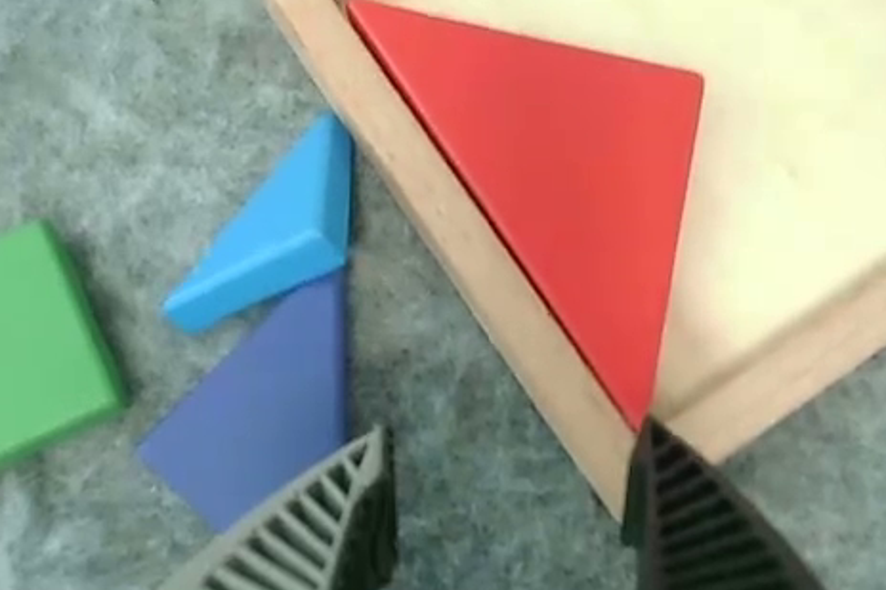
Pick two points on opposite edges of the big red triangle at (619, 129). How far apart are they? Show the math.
Real size ≈ 4.9 cm
Edge pixels: (488, 220), (697, 76)
Apparent size = sqrt((697 - 488)^2 + (220 - 76)^2) = 254 px
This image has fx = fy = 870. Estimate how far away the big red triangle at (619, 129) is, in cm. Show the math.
Depth = focal length * real size / apparent size = 870 * 4.9 / 254 = 16.8 cm
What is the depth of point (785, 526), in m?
0.159
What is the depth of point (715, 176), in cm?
17.1
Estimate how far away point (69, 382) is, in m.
0.144
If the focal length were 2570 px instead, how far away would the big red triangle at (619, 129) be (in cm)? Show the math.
Depth = focal length * real size / apparent size = 2570 * 4.9 / 254 = 49.6 cm
